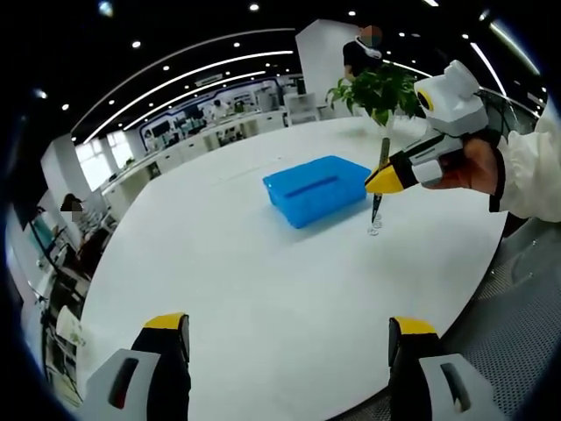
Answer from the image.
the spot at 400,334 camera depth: 7.1 cm
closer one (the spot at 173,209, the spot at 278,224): the spot at 278,224
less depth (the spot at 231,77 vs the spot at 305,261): the spot at 305,261
